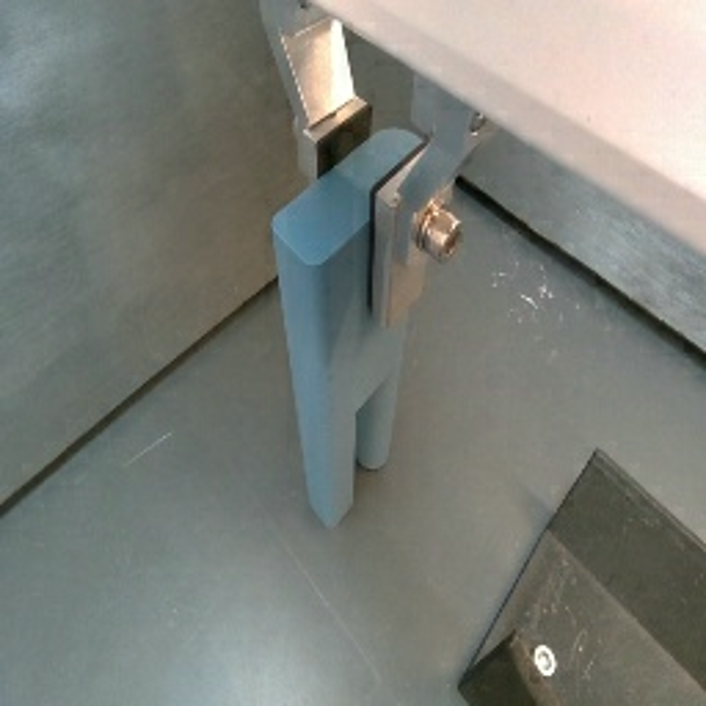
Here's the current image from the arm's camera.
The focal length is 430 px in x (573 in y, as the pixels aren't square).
Tell me: the peg at (332,359) or the fixture at (594,608), which is nearer the camera? The peg is closer to the camera.
Pixel (594,649) vs pixel (351,62): is the first one nearer the camera? (Y/N) Y
Less than 10 centimeters between the lens and pixel (459,428)? (Y/N) N
